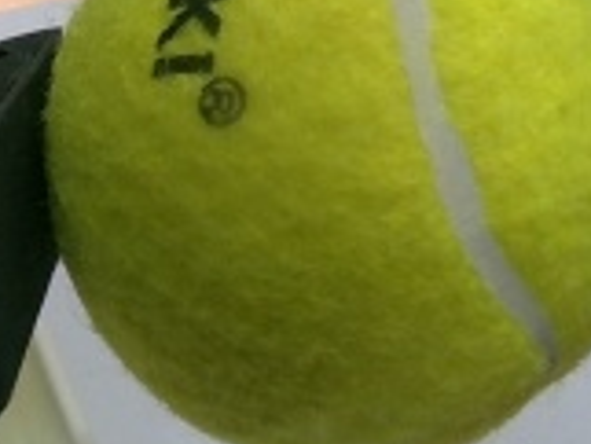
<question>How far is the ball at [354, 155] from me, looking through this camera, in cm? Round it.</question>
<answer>7 cm</answer>
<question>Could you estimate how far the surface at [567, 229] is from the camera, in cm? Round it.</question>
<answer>8 cm</answer>
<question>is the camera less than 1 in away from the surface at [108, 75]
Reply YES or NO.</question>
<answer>NO</answer>
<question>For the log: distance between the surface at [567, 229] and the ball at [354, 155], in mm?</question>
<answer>23 mm</answer>
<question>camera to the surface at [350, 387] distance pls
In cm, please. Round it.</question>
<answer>8 cm</answer>
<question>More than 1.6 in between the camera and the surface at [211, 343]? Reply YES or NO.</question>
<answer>YES</answer>
